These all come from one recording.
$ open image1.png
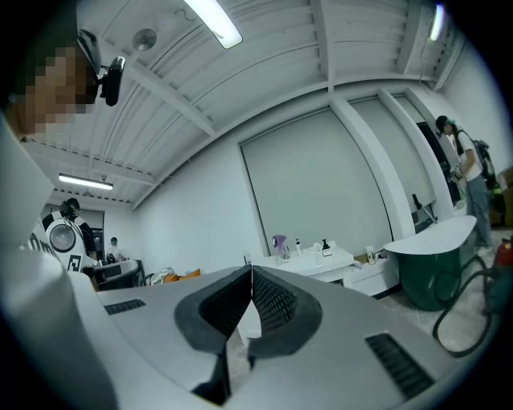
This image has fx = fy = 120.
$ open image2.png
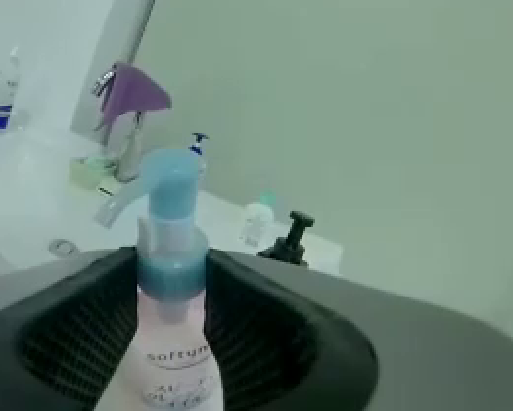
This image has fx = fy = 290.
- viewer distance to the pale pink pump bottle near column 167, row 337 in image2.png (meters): 0.12
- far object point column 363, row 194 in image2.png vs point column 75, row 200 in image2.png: point column 363, row 194 in image2.png
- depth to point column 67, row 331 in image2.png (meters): 0.07
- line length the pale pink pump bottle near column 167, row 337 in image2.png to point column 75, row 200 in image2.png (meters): 0.63
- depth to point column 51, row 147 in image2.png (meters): 0.65
